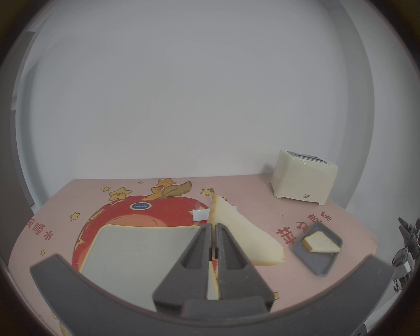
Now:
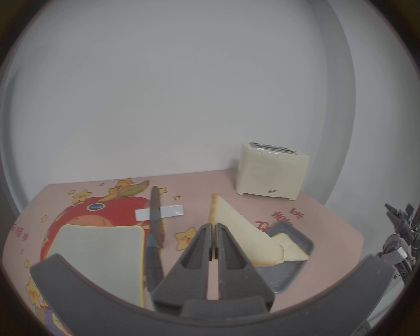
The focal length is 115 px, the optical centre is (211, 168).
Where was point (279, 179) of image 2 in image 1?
[313, 186]
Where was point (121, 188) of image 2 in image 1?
[164, 187]
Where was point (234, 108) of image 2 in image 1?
[271, 117]
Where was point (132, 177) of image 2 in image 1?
[172, 177]
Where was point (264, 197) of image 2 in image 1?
[298, 201]
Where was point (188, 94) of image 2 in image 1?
[233, 101]
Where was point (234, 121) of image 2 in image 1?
[270, 129]
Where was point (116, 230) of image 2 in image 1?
[173, 230]
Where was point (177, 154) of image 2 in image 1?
[218, 158]
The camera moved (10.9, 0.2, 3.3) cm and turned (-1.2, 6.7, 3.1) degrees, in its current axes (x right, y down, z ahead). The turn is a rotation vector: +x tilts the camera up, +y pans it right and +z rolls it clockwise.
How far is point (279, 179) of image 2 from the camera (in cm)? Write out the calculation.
In image 1: (313, 186)
Lens distortion: too large to triangulate
Estimated depth ~ 32.7 cm
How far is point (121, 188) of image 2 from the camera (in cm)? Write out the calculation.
In image 1: (164, 187)
Lens distortion: too large to triangulate
Estimated depth ~ 34.3 cm
